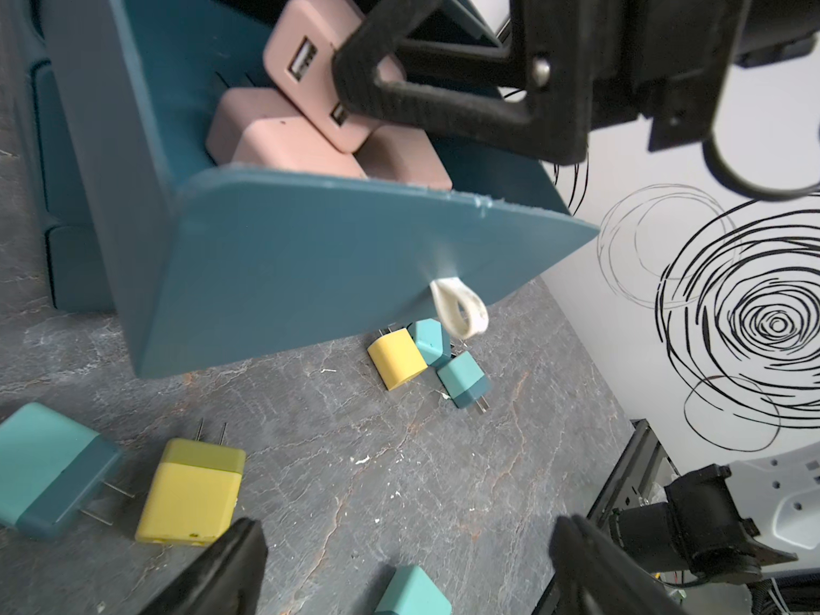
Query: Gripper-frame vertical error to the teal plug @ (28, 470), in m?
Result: 0.033 metres down
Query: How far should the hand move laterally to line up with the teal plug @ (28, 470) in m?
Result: 0.163 metres to the left
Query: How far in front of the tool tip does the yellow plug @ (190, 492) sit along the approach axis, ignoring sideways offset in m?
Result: 0.068 metres
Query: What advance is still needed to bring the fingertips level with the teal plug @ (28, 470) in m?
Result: 0.050 metres
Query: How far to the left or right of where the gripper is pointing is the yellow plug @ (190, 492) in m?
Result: 0.112 metres to the left
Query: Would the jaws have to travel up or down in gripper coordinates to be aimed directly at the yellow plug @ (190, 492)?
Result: down
